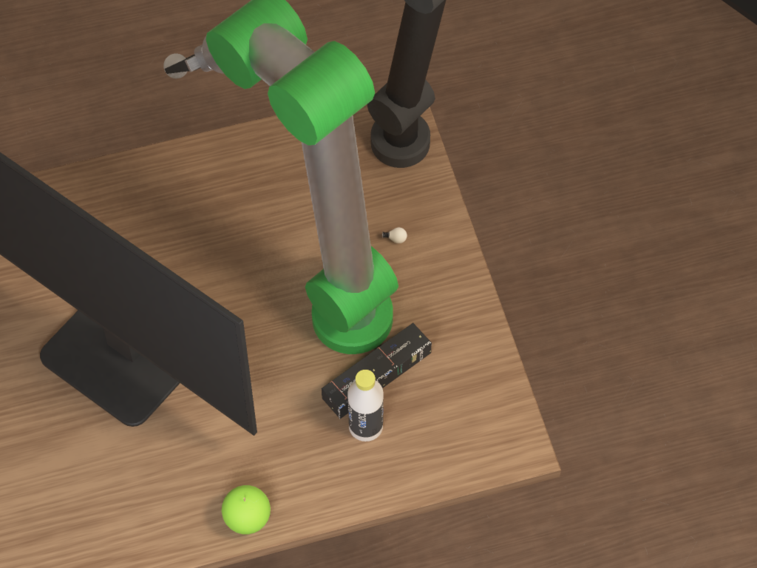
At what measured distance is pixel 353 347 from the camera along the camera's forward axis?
320.4cm

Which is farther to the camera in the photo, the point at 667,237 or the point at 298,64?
the point at 667,237

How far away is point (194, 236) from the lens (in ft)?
10.961

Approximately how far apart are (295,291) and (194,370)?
338mm

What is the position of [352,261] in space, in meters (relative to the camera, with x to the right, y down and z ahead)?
(-0.039, -0.035, 3.041)

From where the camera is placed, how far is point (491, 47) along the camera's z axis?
443.3 centimetres

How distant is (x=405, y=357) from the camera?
318.3 cm

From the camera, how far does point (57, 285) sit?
313.7 centimetres

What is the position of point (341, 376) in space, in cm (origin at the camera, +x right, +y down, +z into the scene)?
(-6.0, 15.0, 316.6)

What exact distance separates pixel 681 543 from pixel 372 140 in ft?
3.504

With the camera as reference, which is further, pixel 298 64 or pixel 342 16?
pixel 342 16

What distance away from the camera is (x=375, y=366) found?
317.5cm

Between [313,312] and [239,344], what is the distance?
1.476 feet

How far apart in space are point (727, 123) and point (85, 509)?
1884 mm

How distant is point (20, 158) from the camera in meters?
4.287

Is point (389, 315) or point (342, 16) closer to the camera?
point (389, 315)

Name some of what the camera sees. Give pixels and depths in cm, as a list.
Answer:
- monitor [121, 310]: 302.1 cm
- box [381, 365]: 317.6 cm

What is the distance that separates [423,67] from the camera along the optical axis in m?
3.167
